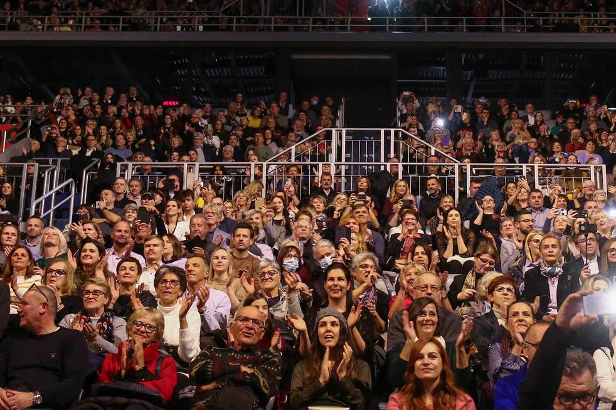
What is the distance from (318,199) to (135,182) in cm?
214

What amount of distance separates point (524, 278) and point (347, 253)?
1549mm

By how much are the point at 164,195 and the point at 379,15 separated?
800cm

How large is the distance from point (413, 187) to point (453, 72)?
6.11 metres

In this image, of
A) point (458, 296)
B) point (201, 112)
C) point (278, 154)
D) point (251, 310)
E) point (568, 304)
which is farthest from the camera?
point (201, 112)

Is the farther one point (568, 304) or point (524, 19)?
point (524, 19)

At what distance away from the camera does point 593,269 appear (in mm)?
6727

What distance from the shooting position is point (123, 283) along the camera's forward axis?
5767 millimetres

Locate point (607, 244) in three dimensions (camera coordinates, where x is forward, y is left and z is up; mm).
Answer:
(6498, -2335, -306)

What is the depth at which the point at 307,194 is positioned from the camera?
34.9 ft

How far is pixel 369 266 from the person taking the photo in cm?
576

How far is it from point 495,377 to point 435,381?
0.65 m

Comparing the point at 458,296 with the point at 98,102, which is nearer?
the point at 458,296

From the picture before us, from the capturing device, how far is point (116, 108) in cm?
1389

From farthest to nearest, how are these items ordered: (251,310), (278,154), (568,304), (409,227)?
(278,154) → (409,227) → (251,310) → (568,304)

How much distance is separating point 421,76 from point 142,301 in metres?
13.0

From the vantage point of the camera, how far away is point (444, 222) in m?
8.23

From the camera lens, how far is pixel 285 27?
1646 cm

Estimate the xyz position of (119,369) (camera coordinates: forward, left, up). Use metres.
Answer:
(4.66, 1.01, -0.88)

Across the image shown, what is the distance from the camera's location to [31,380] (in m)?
4.56

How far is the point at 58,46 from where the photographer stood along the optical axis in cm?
1676

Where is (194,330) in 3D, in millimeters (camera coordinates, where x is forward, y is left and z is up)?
(5218, 681, -755)

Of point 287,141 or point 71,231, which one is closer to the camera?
point 71,231
